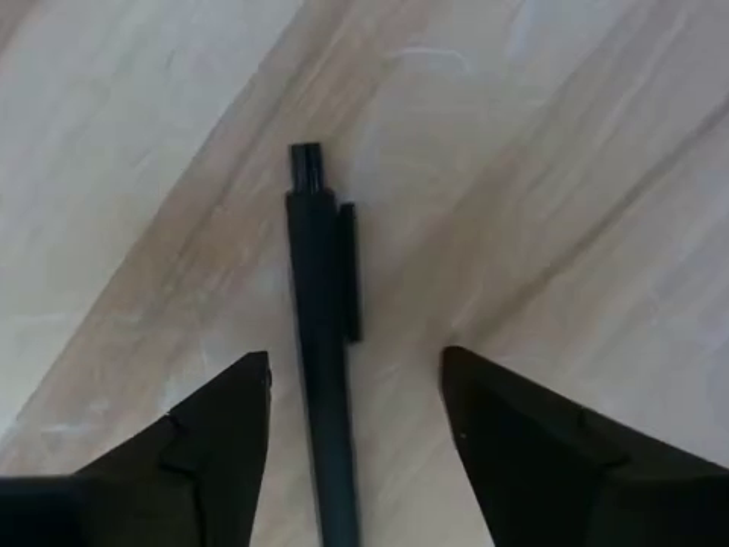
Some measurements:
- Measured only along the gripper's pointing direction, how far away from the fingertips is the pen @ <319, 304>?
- 0.6 centimetres from the fingertips.
